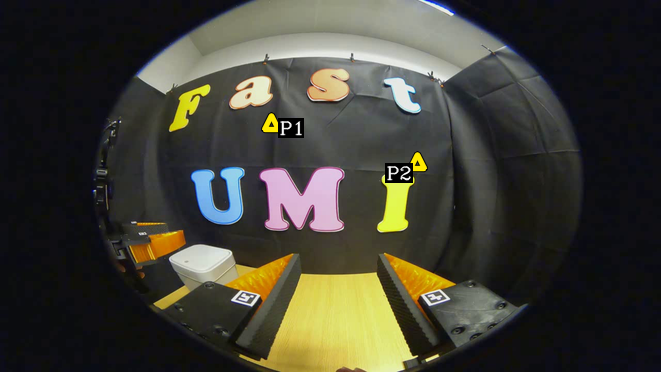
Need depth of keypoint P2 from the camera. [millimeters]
~665 millimeters.
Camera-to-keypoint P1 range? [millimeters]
~612 millimeters.
